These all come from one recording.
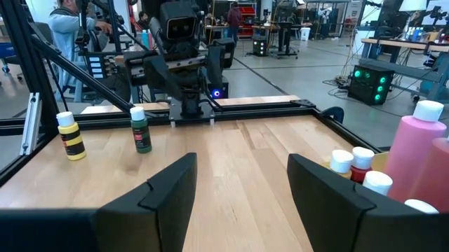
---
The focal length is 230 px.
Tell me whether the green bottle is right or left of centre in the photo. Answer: Left
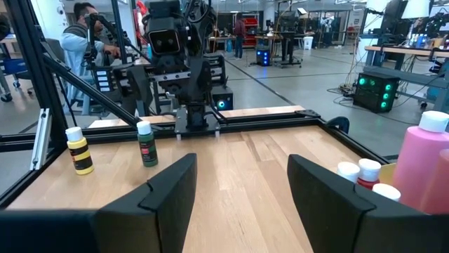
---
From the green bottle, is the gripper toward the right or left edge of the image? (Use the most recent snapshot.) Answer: Right
